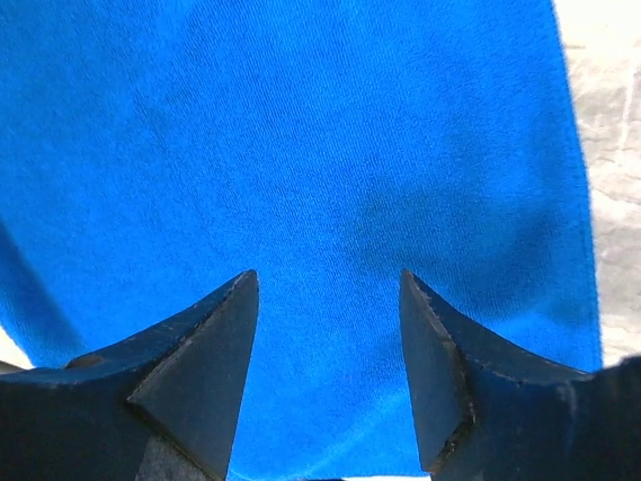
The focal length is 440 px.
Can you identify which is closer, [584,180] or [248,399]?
[584,180]

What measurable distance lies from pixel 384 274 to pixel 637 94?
0.11m

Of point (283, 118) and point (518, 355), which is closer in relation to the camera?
point (518, 355)

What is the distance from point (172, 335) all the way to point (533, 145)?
12.8 centimetres

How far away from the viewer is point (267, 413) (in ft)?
0.78

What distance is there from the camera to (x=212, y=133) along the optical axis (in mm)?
180

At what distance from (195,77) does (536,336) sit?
170 mm

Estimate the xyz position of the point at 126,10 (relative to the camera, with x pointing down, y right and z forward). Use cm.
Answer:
(-8.8, -7.4, 17.0)

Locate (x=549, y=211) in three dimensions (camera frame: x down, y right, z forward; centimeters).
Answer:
(-1.0, 8.2, 15.4)

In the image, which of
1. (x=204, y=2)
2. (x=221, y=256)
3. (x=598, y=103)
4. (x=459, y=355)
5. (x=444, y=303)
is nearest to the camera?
(x=459, y=355)

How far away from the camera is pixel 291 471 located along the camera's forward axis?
9.91 inches

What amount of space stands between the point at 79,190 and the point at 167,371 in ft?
0.56

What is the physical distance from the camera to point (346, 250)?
183 mm

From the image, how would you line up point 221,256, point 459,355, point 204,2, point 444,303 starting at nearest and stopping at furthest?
point 459,355
point 444,303
point 204,2
point 221,256

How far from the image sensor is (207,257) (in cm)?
20.7

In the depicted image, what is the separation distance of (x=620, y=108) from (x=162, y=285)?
206mm

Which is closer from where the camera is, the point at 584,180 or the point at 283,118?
the point at 584,180

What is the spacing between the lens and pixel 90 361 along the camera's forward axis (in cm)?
7.8

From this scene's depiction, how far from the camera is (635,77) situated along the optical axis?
0.13 metres

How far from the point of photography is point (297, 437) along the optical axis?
240 mm

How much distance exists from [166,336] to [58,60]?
0.513ft

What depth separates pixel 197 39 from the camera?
166 millimetres

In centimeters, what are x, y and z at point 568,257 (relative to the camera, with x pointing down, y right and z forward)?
(0.6, 9.1, 15.8)
